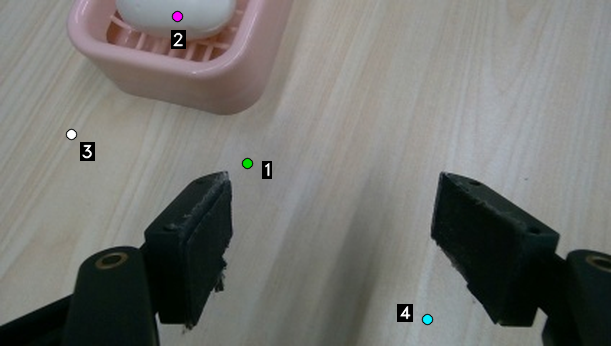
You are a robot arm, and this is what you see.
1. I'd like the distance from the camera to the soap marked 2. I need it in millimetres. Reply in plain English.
Somewhere near 126mm.
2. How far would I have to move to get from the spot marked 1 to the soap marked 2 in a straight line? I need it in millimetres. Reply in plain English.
68mm or so.
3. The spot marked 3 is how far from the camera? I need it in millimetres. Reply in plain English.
The spot marked 3 sits about 159mm away.
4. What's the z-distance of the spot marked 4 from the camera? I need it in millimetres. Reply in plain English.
Its depth is about 132mm.
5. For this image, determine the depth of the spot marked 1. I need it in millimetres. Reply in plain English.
151mm or so.
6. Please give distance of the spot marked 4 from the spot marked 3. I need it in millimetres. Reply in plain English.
192mm
